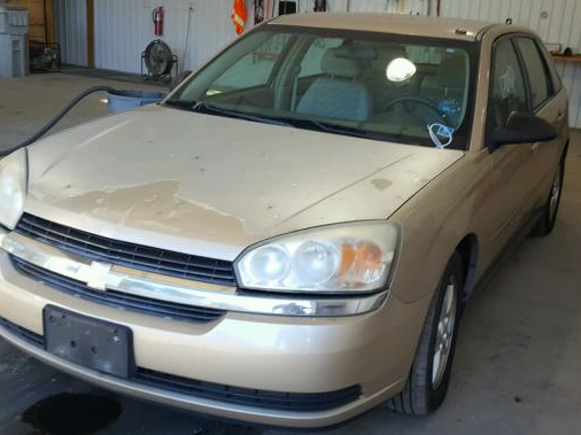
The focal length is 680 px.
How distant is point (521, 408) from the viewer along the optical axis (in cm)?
253

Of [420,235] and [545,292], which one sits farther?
[545,292]

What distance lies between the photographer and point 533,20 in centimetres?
942

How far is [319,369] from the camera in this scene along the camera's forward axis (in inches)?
69.2

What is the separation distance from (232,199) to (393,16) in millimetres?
1740

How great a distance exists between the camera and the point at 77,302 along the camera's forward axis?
6.22ft

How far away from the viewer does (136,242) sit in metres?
1.87

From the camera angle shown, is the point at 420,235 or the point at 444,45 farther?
the point at 444,45

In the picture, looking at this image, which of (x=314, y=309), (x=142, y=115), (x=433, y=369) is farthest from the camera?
(x=142, y=115)

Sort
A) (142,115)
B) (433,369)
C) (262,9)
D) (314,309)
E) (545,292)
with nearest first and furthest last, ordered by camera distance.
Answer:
(314,309)
(433,369)
(142,115)
(545,292)
(262,9)

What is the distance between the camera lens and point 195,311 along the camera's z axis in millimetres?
1813

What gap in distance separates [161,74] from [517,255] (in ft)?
29.3

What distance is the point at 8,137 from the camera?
6609mm

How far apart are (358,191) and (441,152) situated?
542mm

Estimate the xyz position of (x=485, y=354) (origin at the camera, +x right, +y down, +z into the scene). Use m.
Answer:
(0.84, 0.59, 2.93)

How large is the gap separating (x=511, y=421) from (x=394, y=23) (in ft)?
5.93

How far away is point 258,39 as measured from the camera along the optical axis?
10.9ft

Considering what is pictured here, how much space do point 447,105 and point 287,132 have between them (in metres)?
0.67

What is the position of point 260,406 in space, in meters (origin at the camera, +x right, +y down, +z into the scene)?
(-0.08, 0.51, 1.84)

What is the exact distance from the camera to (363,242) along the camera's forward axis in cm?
185

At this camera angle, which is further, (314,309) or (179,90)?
(179,90)

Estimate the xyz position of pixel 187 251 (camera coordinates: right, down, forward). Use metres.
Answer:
(-0.27, 0.09, 1.82)

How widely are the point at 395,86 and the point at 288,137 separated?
58 centimetres
